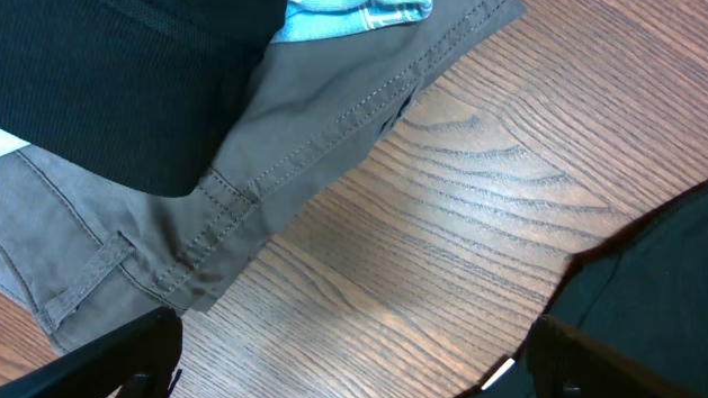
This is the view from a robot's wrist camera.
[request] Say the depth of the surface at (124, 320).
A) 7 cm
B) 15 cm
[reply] B) 15 cm
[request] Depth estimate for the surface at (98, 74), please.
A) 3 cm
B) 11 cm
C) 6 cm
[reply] B) 11 cm
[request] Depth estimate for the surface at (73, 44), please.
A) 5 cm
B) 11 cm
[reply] B) 11 cm
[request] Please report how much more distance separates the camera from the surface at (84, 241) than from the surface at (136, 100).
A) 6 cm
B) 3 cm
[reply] B) 3 cm
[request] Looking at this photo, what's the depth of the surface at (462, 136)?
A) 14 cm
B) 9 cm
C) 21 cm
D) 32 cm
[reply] C) 21 cm
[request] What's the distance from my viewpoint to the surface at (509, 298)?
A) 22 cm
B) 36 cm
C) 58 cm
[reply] A) 22 cm
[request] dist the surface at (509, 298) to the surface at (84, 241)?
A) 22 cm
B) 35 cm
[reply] A) 22 cm
